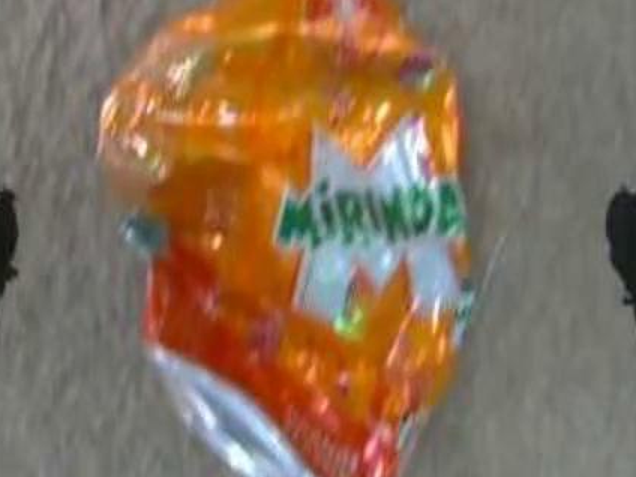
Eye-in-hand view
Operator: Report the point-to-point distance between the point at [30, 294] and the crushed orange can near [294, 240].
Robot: 3.8 inches
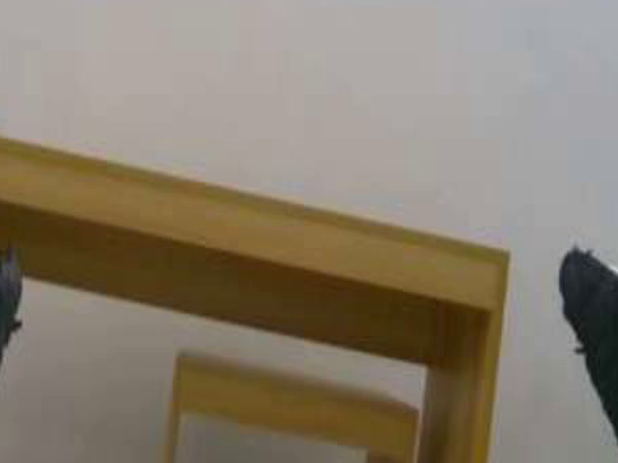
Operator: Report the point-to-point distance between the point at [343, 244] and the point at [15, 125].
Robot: 43.4 inches
